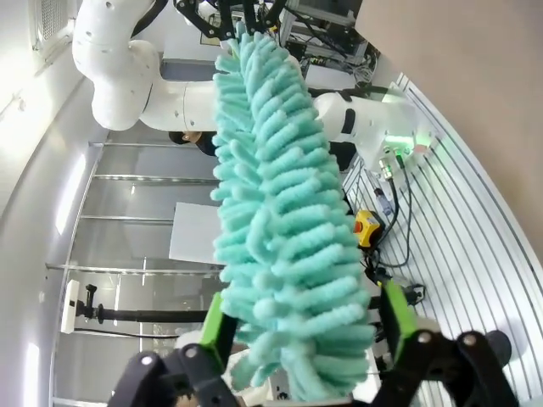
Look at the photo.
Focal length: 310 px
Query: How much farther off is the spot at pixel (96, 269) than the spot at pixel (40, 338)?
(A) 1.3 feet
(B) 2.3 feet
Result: B
